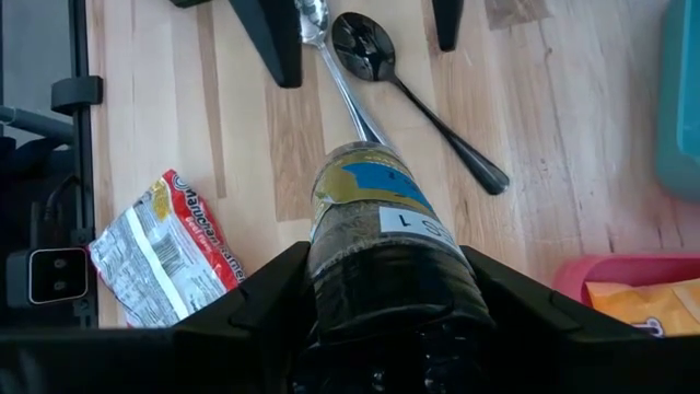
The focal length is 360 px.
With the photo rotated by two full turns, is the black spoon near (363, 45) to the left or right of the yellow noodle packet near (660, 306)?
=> left
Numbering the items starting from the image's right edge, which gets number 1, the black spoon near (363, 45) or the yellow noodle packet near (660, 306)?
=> the yellow noodle packet
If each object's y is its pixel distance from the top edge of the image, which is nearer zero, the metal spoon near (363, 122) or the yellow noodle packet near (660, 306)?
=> the metal spoon
